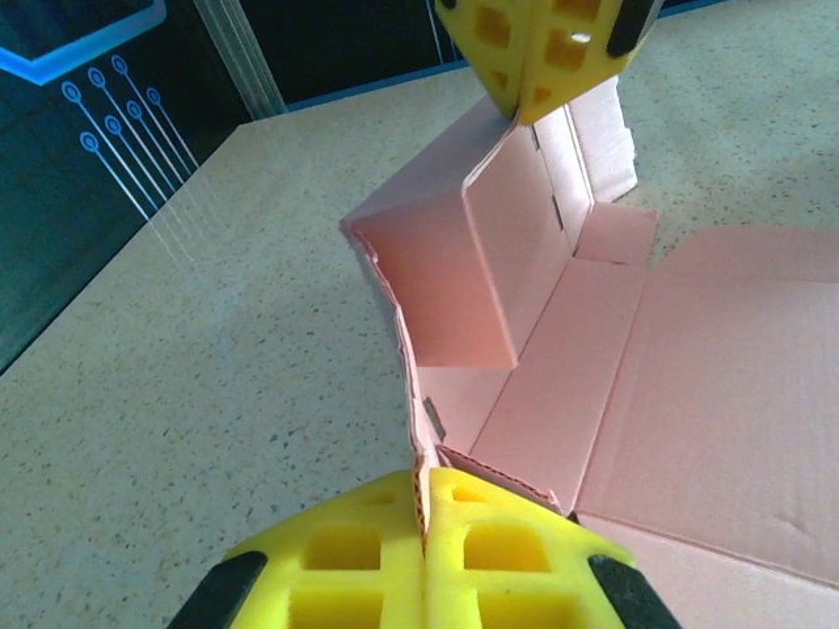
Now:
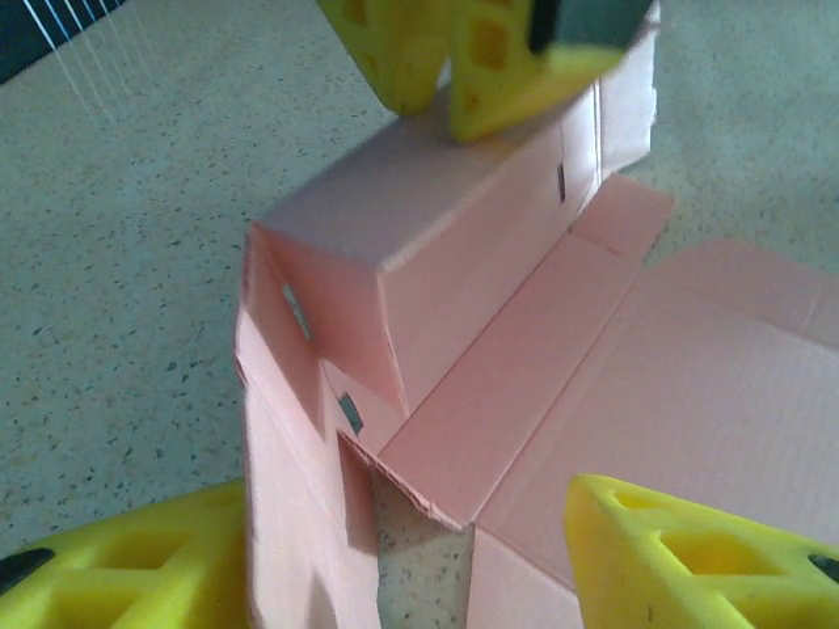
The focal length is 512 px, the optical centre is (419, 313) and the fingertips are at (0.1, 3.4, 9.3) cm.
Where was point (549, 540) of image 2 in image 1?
[653, 508]
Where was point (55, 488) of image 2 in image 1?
[197, 550]
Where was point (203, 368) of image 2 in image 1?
[300, 434]
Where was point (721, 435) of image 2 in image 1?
[779, 389]
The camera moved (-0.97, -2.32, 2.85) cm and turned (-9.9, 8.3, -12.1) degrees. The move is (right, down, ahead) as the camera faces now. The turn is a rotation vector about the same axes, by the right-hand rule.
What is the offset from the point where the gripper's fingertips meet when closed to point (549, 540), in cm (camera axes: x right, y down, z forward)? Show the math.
In image 1: (653, 508)
Lens distortion: small
Without the rotation = (653, 508) rotated by (9.9, -8.3, 12.1) degrees = (527, 438)
Disparity in y = 438 − 540 = -102 px
Pixels from centre = 438 − 313 = 125 px
Depth = (focal length × move down − pixels from centre × move ahead) / disparity = (512 × (-2.32) − 125 × 2.85) / (-102) = (-1187.84 − 356.25) / (-102) = -1544.09 / (-102) = 15.1 cm
Right of the camera = (x − centre x) × depth / focal length = (549 − 419) × 15.1 / 512 = 3.8 cm
Down from the camera = (y − centre y) × depth / focal length = (540 − 313) × 15.1 / 512 = 6.7 cm
Offset = (right, down, depth) − fingertips = (3.8, 6.7, 15.1) − (0.1, 3.4, 9.3) = (3.7, 3.3, 5.8) cm
Between the fingers? no
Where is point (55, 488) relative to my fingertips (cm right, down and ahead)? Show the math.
In image 1: (197, 550)
Lens distortion: small
Without the rotation = (197, 550) rotated by (9.9, -8.3, 12.1) degrees = (80, 405)
Disparity in y = 405 − 488 = -83 px
Pixels from centre = 405 − 313 = 92 px
Depth = (focal length × move down − pixels from centre × move ahead) / disparity = (512 × (-2.32) − 92 × 2.85) / (-83) = (-1187.84 − 262.2) / (-83) = -1450.04 / (-83) = 17.5 cm
Right of the camera ≈ -12.6 cm
Down from the camera ≈ 6.0 cm
Offset = (right, down, depth) − fingertips = (-12.6, 6.0, 17.5) − (0.1, 3.4, 9.3) = (-12.7, 2.6, 8.2) cm
Between the fingers? no
